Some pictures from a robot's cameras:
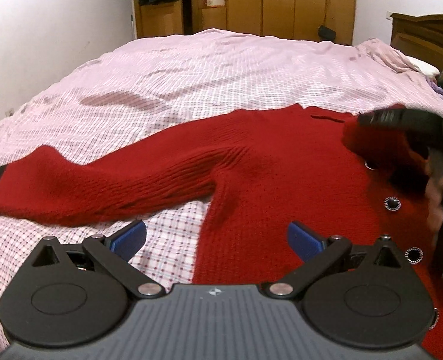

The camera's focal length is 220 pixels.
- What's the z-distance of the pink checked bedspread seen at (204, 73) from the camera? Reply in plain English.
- The pink checked bedspread seen at (204, 73) sits about 52.6cm away.
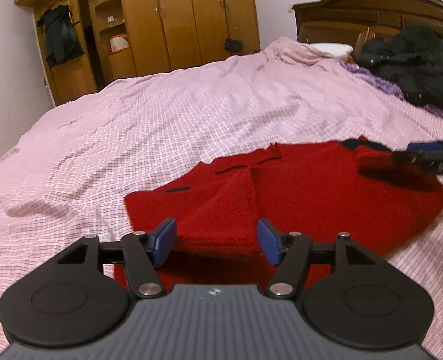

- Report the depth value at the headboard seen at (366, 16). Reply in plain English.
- Maybe 90.9cm.
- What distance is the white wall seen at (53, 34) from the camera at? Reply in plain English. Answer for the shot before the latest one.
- The camera is 127.0cm from the white wall seen at (53, 34).
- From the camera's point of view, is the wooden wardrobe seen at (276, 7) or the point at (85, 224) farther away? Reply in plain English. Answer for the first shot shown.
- The wooden wardrobe seen at (276, 7) is further away.
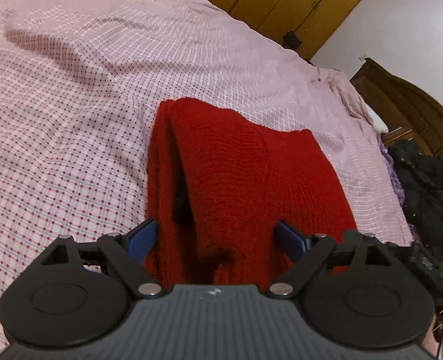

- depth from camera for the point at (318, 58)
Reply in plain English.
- 236.6cm or so.
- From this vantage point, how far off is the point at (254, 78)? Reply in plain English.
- Roughly 49.3cm.
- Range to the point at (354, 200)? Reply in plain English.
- Close to 41.5cm.
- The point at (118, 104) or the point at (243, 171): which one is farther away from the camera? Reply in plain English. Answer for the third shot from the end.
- The point at (118, 104) is more distant.
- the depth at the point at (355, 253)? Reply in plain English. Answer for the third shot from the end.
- Roughly 8.3cm from the viewpoint.
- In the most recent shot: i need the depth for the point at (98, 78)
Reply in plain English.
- Estimated at 19.9cm.
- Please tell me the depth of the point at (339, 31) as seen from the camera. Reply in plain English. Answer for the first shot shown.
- 203.8cm.
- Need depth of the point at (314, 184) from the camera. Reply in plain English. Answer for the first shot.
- I'd estimate 23.5cm.
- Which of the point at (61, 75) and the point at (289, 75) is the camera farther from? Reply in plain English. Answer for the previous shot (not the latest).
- The point at (61, 75), it's more distant.
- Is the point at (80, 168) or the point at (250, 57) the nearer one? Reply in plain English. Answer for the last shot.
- The nearer one is the point at (80, 168).
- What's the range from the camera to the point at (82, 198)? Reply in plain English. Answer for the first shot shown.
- 19.7cm from the camera.
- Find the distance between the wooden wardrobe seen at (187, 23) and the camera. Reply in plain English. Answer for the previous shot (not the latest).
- About 214.1cm.
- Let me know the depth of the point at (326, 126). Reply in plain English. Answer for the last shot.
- 55.1cm.
